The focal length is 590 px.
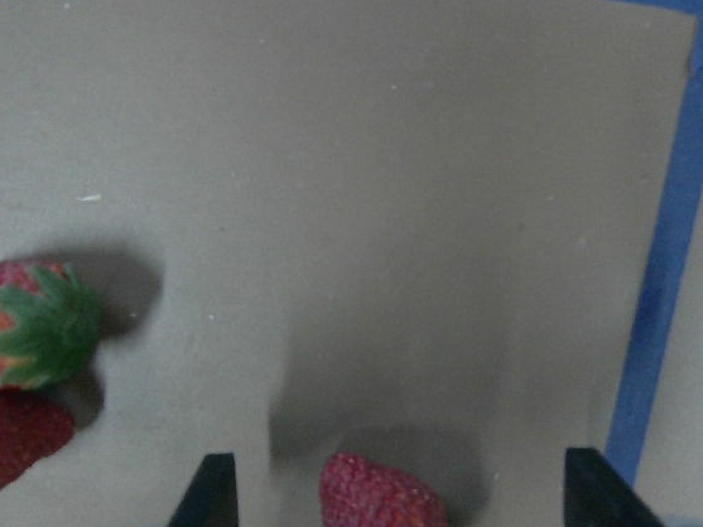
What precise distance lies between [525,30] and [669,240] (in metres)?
0.07

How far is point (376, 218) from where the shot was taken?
5.93 inches

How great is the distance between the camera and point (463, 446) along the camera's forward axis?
161 mm

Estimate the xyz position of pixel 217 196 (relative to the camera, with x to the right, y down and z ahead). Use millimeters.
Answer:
(-34, -17, 150)

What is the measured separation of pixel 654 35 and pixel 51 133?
15.2 centimetres

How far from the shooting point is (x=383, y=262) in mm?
152

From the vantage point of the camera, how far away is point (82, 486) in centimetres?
16.4

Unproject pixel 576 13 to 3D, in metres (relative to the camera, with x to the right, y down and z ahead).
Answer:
(0.055, -0.061, 0.142)

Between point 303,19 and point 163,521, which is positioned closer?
point 303,19

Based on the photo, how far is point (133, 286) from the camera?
0.506 feet

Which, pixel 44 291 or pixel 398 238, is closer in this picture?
pixel 44 291

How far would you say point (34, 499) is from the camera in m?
0.17

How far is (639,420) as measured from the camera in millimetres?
159

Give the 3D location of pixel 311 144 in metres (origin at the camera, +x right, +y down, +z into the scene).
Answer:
(-0.010, -0.030, 0.148)

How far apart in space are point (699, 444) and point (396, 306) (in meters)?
0.09

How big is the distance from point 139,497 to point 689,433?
0.15 meters

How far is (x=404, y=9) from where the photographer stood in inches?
5.60

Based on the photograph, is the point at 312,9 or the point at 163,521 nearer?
the point at 312,9

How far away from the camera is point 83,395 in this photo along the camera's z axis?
0.16 metres

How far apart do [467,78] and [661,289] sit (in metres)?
0.07

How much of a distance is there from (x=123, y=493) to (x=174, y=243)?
0.07 m
